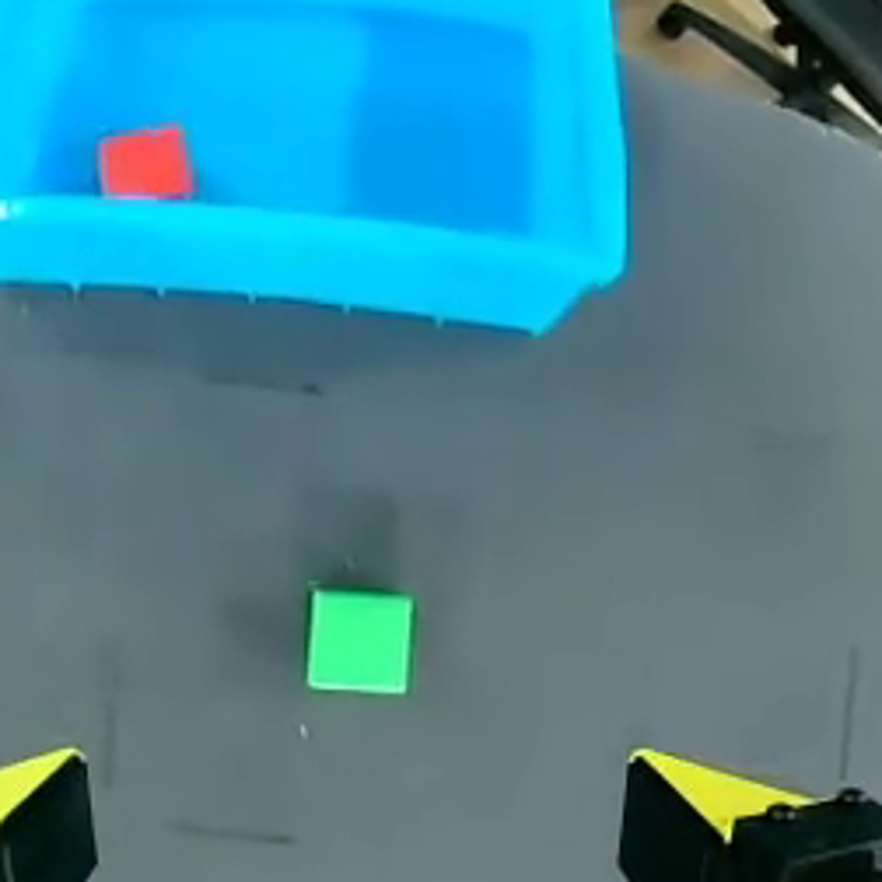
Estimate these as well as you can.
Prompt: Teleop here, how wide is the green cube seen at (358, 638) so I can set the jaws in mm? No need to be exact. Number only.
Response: 32

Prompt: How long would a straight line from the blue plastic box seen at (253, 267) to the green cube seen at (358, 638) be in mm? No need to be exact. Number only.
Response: 121

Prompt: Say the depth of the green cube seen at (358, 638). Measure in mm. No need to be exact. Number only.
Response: 218

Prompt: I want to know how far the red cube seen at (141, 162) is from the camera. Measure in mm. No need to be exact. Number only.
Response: 226

